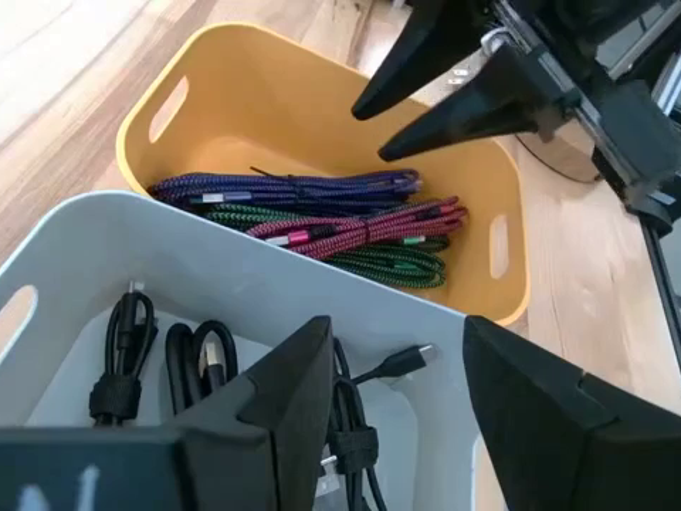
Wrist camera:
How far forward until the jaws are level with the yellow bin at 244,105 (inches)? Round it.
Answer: 8
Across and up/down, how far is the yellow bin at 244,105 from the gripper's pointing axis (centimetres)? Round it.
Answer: left: 9, then up: 5
